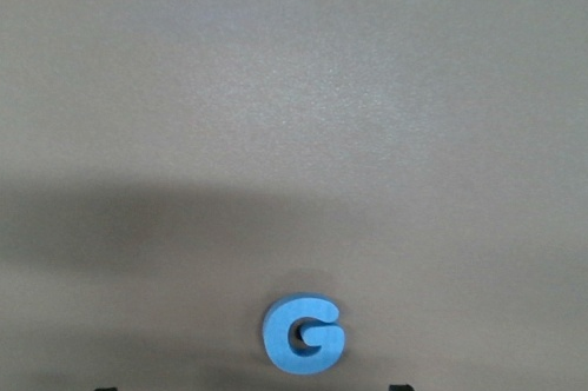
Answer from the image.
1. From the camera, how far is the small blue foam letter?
Looks like 17.4 centimetres.
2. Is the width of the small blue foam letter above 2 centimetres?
Yes
